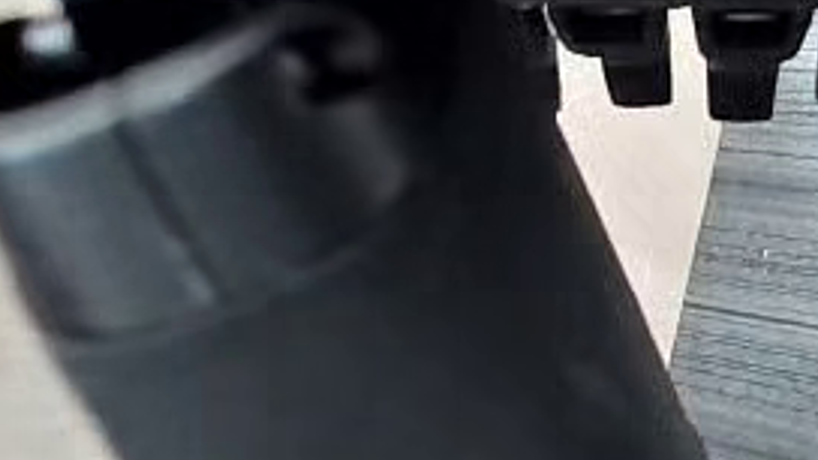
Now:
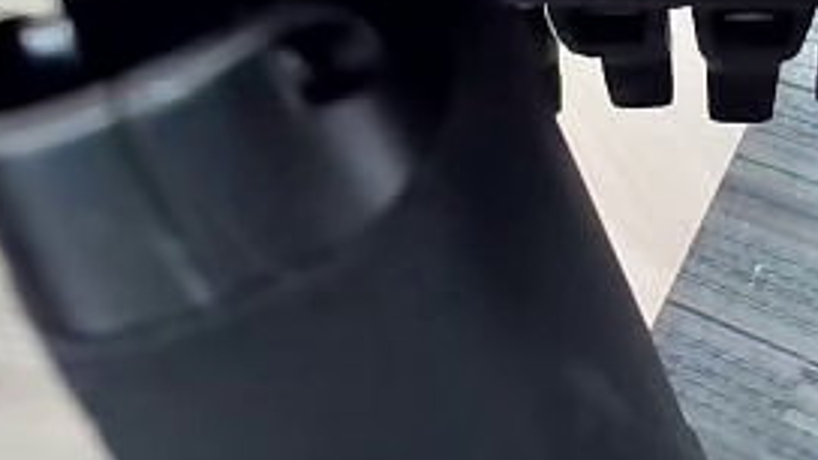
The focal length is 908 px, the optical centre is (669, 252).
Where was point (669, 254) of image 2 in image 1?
[676, 256]
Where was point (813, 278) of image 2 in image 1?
out of view
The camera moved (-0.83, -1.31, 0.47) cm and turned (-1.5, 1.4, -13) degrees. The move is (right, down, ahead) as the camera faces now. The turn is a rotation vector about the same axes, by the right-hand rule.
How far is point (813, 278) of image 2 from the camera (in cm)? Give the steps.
Same point in image 1: out of view, so can't triangulate
Depth by eye ≈ 63.8 cm
